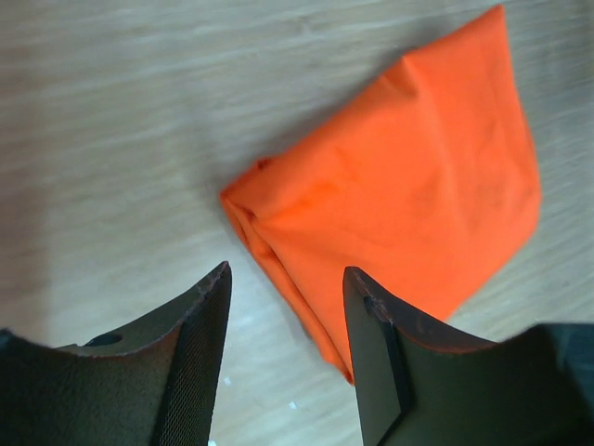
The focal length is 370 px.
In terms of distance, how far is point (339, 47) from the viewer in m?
0.258

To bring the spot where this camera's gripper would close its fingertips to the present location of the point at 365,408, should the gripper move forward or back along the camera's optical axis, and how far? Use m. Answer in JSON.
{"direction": "back", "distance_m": 0.044}

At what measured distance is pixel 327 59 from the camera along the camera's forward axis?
25.6 centimetres

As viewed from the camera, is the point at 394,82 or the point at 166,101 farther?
the point at 394,82

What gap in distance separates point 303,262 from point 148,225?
0.336ft

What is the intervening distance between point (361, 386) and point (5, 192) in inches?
8.60

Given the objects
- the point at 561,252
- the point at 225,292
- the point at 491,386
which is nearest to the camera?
the point at 491,386

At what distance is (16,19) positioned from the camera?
195 mm

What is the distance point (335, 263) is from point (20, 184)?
19.3cm

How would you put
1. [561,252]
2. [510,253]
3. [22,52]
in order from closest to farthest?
[22,52], [510,253], [561,252]

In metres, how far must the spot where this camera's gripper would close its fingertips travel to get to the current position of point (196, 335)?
0.064

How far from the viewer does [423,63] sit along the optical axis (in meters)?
0.248

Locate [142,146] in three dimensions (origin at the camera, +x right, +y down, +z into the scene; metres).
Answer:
(-0.096, -0.049, 0.225)

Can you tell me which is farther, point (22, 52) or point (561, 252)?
point (561, 252)

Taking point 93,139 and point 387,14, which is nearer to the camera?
point 93,139

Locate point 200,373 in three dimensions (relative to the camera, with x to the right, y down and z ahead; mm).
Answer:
(-25, 39, 94)

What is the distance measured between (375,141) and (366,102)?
1.07 inches

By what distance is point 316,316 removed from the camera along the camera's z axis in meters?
0.245

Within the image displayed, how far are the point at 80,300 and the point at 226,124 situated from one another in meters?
0.145

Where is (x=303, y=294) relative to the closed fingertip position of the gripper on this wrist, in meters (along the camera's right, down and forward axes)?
(0.007, 0.027, 0.088)

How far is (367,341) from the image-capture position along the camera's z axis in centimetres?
10.0

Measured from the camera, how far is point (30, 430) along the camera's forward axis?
38 mm

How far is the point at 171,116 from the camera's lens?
0.228 meters

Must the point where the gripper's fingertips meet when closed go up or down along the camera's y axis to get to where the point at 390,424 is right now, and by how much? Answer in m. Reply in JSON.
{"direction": "down", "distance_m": 0.025}

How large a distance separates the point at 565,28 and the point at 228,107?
0.316m

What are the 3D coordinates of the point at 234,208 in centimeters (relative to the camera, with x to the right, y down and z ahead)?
(-3.8, -1.0, 21.8)

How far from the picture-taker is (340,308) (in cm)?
24.2
